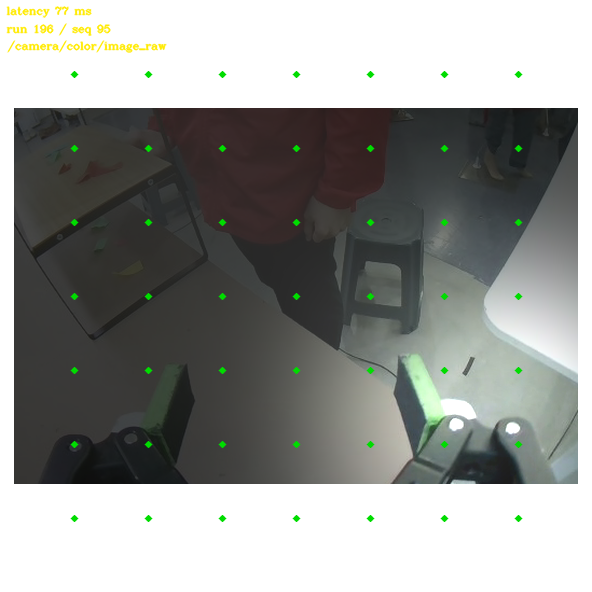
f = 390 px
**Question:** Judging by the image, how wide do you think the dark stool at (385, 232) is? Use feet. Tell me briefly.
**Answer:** About 1 ft across.

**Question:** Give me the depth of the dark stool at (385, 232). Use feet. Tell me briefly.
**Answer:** Around 4 ft.

